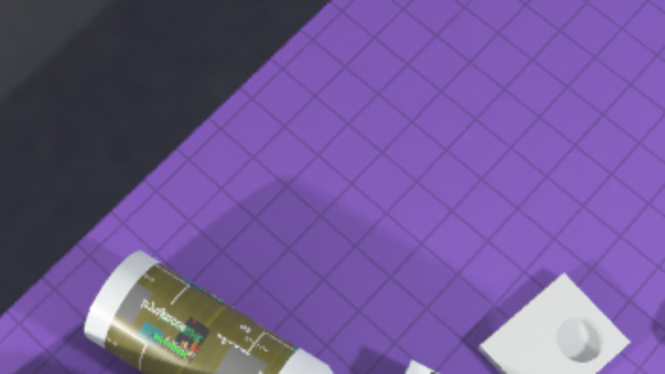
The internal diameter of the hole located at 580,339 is 0.030 metres.
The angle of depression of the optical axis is 70°.
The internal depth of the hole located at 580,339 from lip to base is 0.008 metres.
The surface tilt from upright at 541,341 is 90°.
